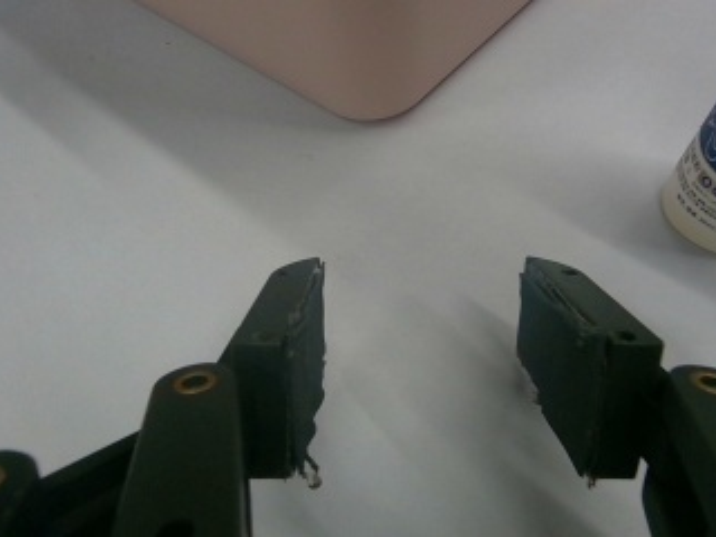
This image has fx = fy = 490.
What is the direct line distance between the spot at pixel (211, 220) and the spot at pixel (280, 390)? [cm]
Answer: About 8.9 cm
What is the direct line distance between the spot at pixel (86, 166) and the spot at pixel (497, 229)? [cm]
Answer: About 13.5 cm
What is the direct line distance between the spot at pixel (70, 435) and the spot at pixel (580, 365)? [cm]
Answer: About 11.7 cm
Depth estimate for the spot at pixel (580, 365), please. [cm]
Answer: About 7.1 cm
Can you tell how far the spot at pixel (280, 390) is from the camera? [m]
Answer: About 0.070 m
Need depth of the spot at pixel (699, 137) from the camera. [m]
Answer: About 0.110 m
